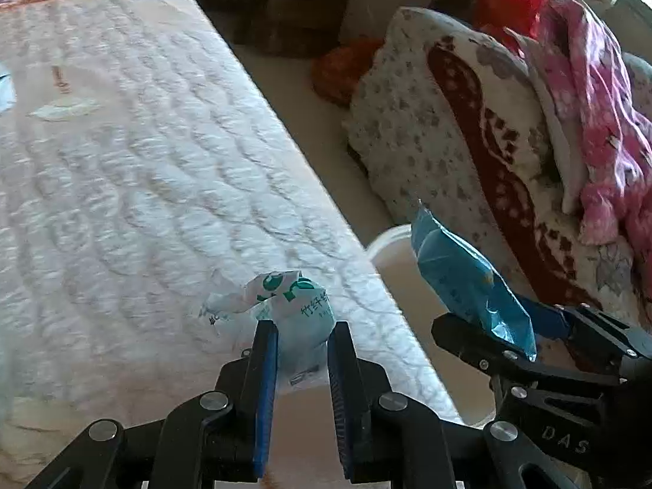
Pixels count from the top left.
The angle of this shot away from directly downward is 41°.
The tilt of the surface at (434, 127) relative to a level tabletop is 85°.
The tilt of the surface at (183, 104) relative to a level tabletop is 0°.
